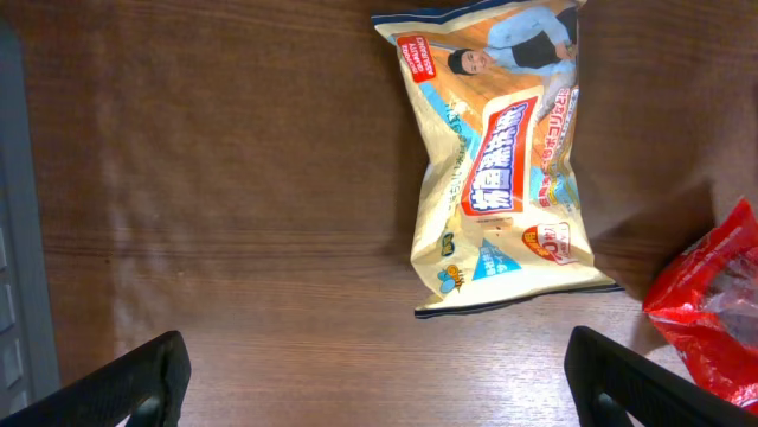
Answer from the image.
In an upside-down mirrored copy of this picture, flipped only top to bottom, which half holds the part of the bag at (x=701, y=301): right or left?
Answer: right
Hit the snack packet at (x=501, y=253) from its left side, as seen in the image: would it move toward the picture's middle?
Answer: no
